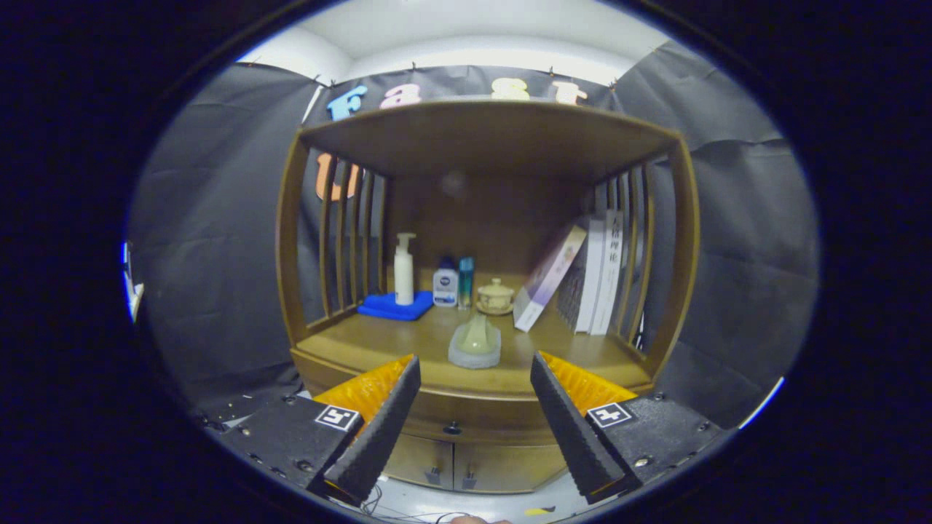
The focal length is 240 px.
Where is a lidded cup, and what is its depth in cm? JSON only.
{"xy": [496, 296], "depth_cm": 49.1}
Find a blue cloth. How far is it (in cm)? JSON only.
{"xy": [393, 306], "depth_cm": 46.3}
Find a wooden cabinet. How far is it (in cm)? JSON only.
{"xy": [480, 219], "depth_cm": 55.6}
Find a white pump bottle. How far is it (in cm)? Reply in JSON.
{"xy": [404, 268], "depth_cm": 52.4}
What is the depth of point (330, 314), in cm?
38.1
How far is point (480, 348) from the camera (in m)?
0.294
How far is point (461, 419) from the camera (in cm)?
23.4
